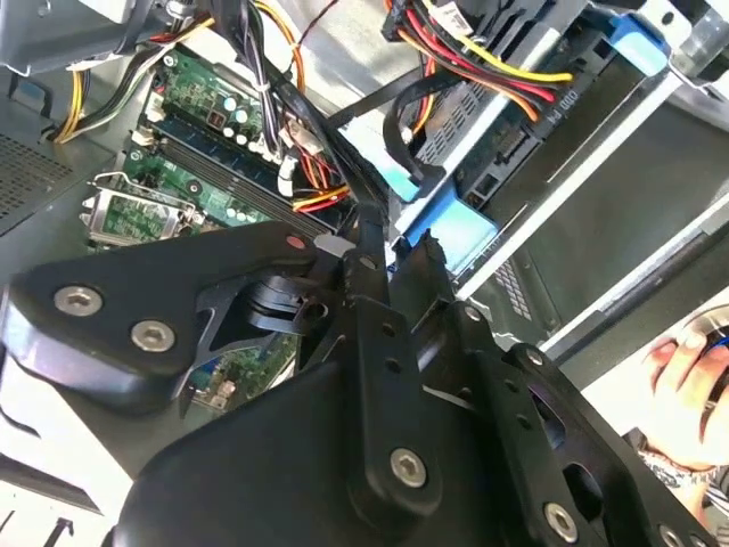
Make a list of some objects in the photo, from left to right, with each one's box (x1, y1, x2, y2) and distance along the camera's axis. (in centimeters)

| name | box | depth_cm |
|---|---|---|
| green motherboard | [101, 146, 270, 243] | 32.4 |
| green motherboard | [154, 49, 263, 146] | 28.5 |
| green motherboard | [190, 334, 297, 410] | 42.5 |
| red and yellow cable | [293, 186, 349, 212] | 25.4 |
| red and yellow cable | [301, 155, 321, 189] | 26.0 |
| blue plastic latch | [406, 182, 498, 275] | 17.4 |
| red and yellow cable | [407, 10, 555, 103] | 15.3 |
| red and yellow cable | [412, 58, 435, 134] | 22.7 |
| blue plastic latch | [608, 15, 670, 77] | 12.9 |

